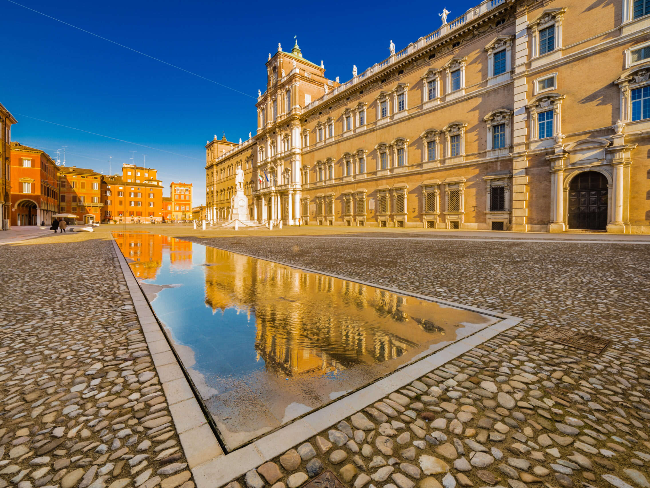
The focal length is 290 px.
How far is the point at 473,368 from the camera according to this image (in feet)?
7.77

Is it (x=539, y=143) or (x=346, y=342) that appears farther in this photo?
(x=539, y=143)

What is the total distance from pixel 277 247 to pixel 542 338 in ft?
31.7

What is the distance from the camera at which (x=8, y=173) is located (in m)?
30.1

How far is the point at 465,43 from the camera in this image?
894 inches

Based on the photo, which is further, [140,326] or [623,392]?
[140,326]

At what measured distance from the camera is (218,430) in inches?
64.7

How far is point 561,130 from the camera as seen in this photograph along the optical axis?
711 inches

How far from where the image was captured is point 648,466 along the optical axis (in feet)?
4.60

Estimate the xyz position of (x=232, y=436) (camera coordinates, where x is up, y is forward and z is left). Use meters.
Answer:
(-1.04, 1.60, 0.50)

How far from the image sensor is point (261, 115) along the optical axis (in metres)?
49.4

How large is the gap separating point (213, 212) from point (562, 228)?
62.6 metres

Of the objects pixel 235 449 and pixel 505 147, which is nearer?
pixel 235 449

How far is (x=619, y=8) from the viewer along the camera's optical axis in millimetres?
16090

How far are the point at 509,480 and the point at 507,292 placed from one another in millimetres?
3824

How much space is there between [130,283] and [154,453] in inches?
188

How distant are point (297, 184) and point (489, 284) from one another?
1443 inches

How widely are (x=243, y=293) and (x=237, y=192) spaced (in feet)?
94.5

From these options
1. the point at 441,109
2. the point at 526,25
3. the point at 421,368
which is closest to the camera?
the point at 421,368

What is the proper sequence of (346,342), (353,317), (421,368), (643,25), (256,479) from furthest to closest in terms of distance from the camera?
(643,25) → (353,317) → (346,342) → (421,368) → (256,479)

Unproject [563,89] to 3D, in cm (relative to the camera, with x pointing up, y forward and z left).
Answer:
(955, 1804, -1471)

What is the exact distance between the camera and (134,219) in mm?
73128

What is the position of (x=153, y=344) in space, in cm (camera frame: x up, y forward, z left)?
(-94, 277, 161)
